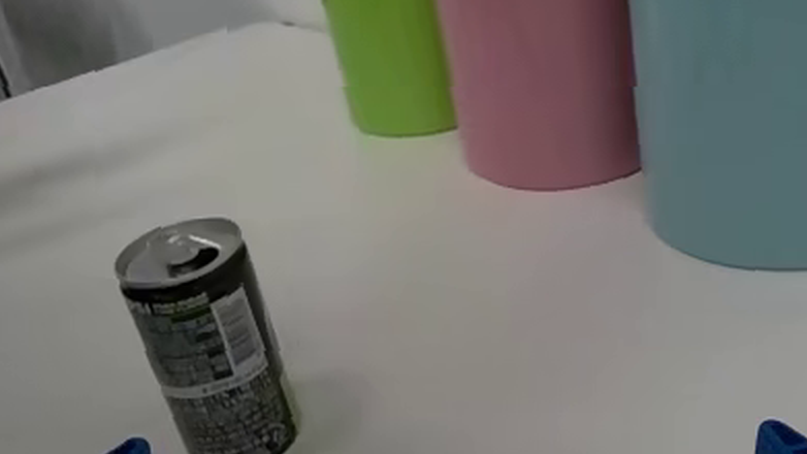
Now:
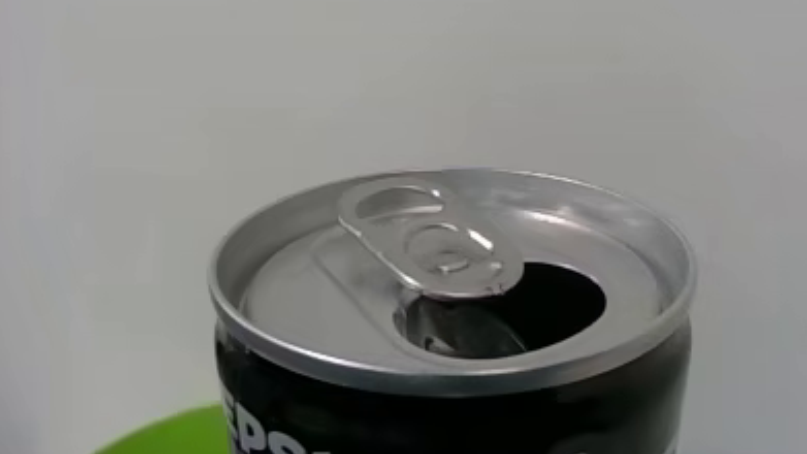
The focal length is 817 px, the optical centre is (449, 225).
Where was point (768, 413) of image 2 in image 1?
out of view
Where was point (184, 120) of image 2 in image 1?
out of view
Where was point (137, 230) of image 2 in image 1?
out of view
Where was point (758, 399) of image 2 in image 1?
out of view
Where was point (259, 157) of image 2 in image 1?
out of view
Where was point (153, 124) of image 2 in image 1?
out of view
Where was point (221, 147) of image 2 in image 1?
out of view
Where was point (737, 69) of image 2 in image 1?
out of view
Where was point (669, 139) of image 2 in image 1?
out of view
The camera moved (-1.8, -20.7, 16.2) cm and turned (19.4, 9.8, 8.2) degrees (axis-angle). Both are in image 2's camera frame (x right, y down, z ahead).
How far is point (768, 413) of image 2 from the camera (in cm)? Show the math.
In image 1: out of view, so can't triangulate
Depth: about 35.6 cm
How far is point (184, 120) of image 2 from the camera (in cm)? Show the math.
In image 1: out of view, so can't triangulate
Depth: about 55.0 cm
